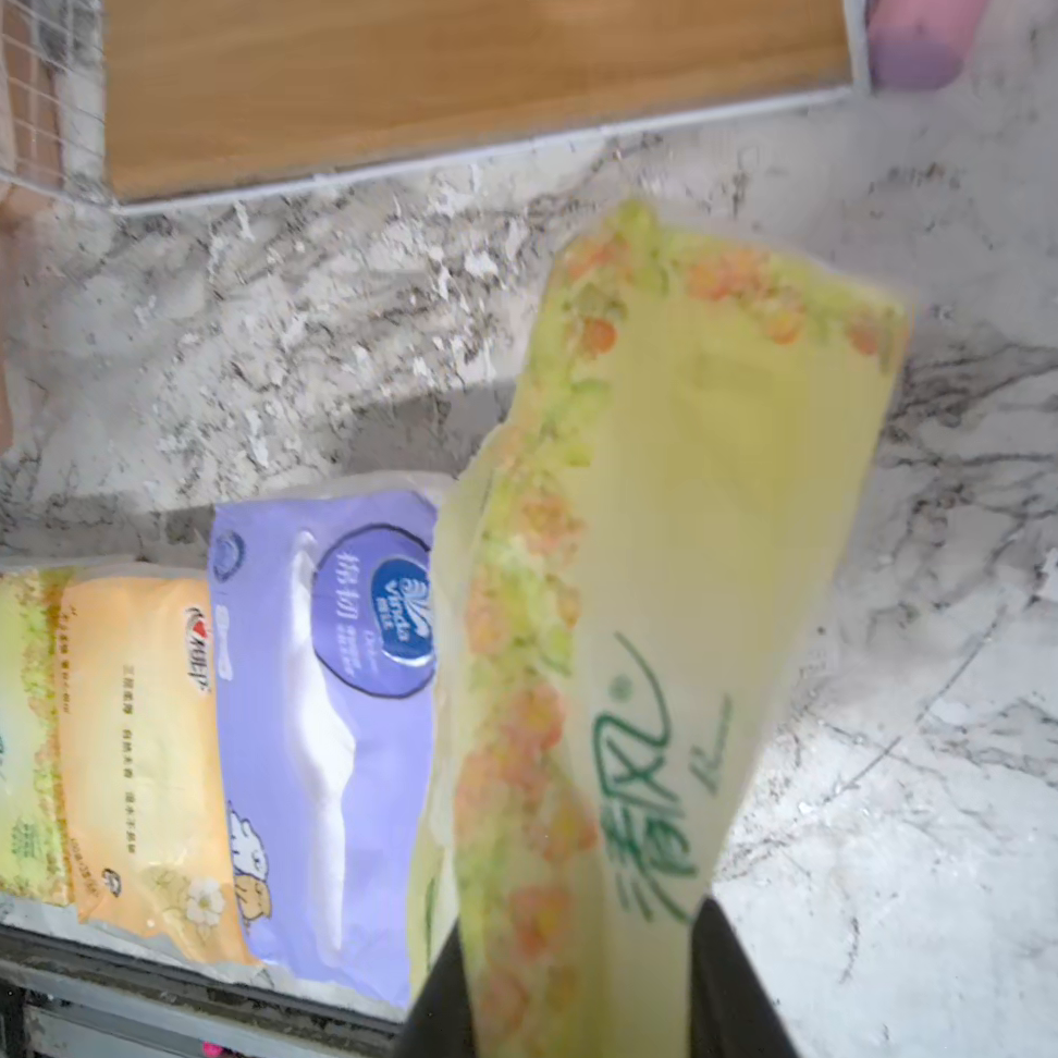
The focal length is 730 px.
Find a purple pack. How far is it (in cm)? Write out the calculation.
Location: (320, 590)
Opposite edges: (316, 979), (323, 499)
Size in the image = √((323 - 316)² + (979 - 499)²) = 480 px
True size ≈ 13.3 cm
Distance from the camera = focal length · true size / size in the image = 730 · 13.3 / 480 = 20.2 cm
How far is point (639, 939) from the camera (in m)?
0.072
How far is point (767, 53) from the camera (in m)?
0.196
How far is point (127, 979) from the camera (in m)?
0.345
